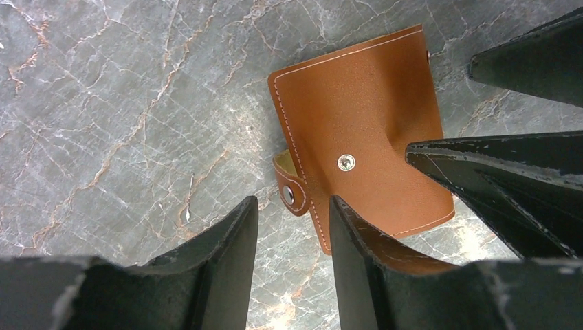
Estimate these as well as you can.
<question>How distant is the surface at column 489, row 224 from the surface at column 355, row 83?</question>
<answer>As the crow flies, the surface at column 355, row 83 to the surface at column 489, row 224 is 8.1 cm.</answer>
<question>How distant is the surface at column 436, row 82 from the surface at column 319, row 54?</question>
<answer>As the crow flies, the surface at column 319, row 54 to the surface at column 436, row 82 is 6.4 cm.</answer>
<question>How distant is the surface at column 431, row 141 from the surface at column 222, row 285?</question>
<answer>As the crow flies, the surface at column 222, row 285 to the surface at column 431, row 141 is 9.5 cm.</answer>
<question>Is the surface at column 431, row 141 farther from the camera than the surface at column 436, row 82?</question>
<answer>nope</answer>
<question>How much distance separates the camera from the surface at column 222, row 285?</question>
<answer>Relative to the camera, the surface at column 222, row 285 sits at a depth of 7.5 cm.</answer>
